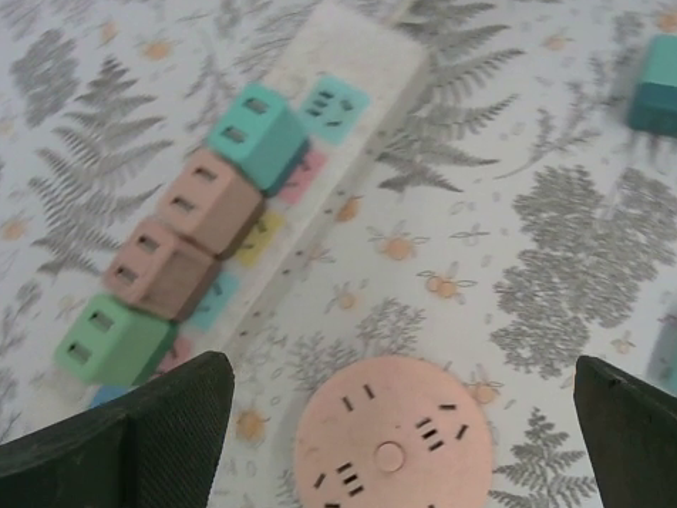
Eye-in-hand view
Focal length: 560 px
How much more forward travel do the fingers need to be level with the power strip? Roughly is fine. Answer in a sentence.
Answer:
In the pointing direction, the distance still to close between the jaws and the power strip is 0.24 m.
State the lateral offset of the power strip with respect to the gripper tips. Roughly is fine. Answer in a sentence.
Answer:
Seen from the wrist camera, the power strip is offset from the fingertips by 0.04 m left.
